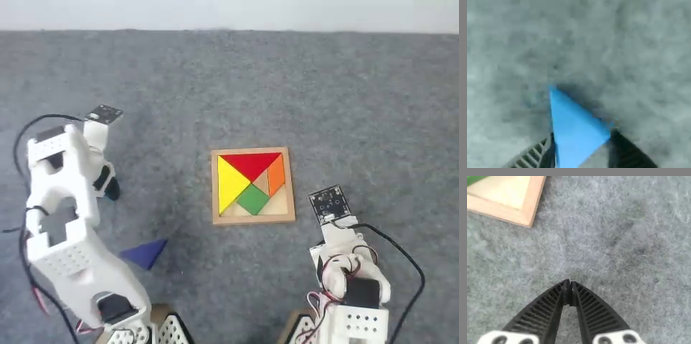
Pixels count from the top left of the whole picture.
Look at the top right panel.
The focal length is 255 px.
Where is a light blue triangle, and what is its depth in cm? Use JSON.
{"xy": [573, 132], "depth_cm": 10.7}
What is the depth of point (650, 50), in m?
0.098
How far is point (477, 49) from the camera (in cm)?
9.5
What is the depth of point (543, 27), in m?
0.092
